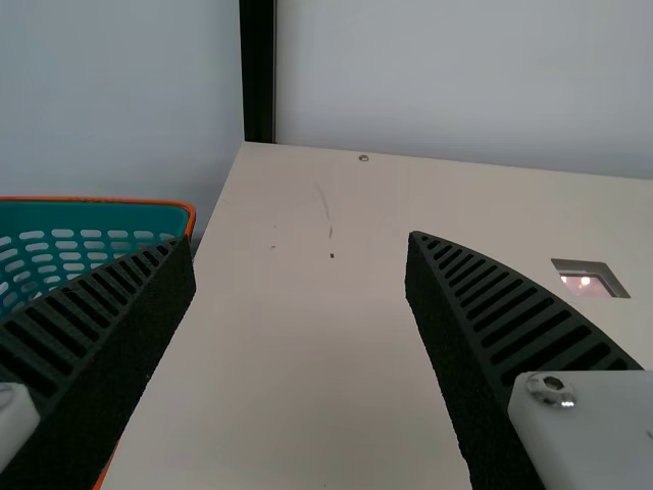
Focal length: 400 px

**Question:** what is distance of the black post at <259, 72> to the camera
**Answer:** 504 millimetres

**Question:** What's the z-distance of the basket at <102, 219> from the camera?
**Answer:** 519 millimetres

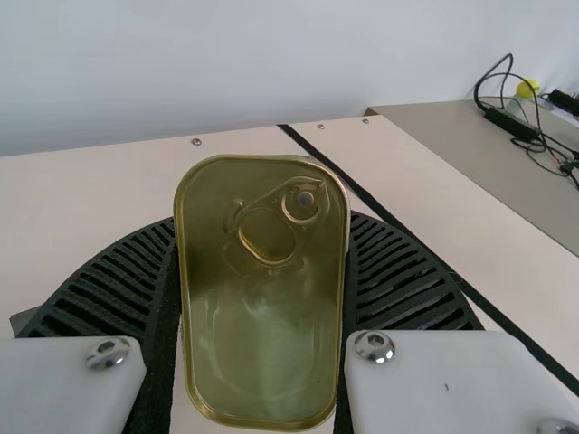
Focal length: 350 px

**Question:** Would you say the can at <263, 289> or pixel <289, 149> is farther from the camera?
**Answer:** pixel <289, 149>

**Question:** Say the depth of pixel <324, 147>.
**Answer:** 598 millimetres

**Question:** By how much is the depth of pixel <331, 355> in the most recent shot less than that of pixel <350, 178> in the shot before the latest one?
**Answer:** 390 millimetres

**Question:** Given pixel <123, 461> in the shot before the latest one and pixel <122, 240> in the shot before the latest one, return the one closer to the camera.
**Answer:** pixel <123, 461> in the shot before the latest one

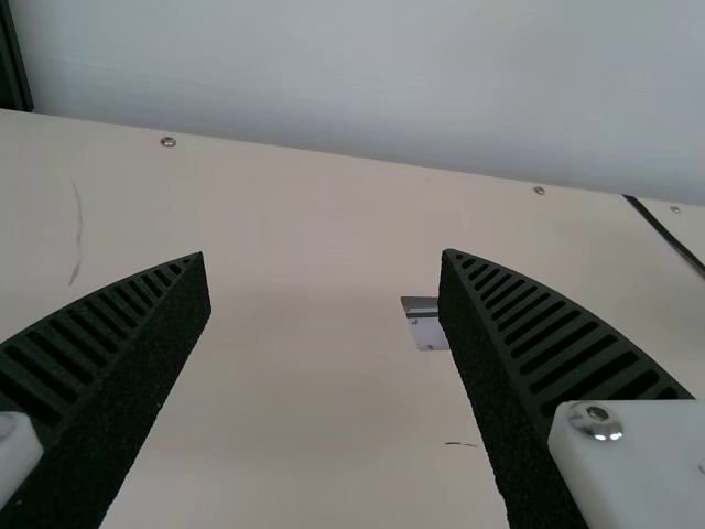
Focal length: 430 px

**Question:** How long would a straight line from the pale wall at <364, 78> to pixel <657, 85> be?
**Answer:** 384 millimetres

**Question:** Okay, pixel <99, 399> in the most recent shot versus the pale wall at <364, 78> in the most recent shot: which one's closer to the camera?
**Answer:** pixel <99, 399> in the most recent shot

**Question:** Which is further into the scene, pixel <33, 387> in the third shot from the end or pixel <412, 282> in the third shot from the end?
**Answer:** pixel <412, 282> in the third shot from the end

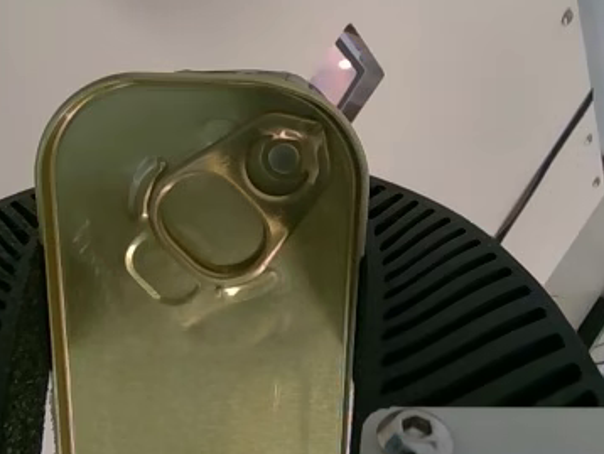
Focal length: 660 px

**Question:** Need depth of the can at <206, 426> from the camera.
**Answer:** 117 millimetres

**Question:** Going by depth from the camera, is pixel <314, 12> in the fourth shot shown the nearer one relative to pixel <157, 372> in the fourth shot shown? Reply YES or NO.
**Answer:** NO

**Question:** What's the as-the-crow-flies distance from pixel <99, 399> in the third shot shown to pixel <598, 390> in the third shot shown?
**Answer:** 93 millimetres

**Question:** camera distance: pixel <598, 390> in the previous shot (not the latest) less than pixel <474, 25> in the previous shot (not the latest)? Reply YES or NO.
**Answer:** YES

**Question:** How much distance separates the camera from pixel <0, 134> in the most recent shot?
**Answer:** 252 millimetres

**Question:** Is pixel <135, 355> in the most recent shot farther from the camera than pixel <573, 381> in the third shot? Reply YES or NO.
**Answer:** YES

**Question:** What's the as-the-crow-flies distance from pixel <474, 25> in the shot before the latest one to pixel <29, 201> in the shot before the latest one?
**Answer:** 440 millimetres

